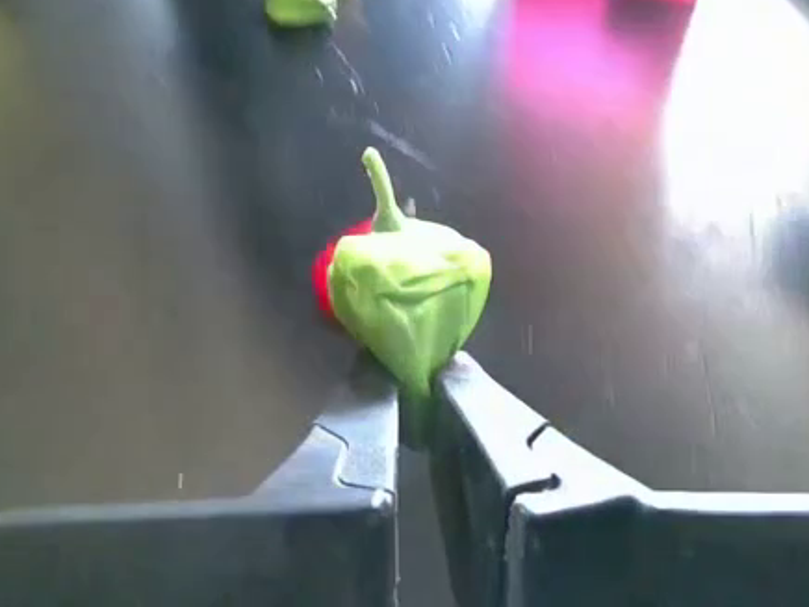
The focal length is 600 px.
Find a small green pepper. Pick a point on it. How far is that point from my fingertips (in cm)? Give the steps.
Where the fingertips would meet: pixel (426, 377), depth ≈ 10.9 cm
Small green pepper: pixel (407, 292), depth ≈ 9.8 cm
Forward = object depth − fingertip depth = 9.8 − 10.9 = -1.1 cm
Right of the fingertips ≈ -0.4 cm
Down from the fingertips ≈ -1.6 cm
Total distance = √(forward² + right² + down²) = √((-1.1)² + (-0.4)² + (-1.6)²) = 2.0 cm
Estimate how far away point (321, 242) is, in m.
0.249
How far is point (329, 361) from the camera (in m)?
0.220
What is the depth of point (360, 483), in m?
0.061
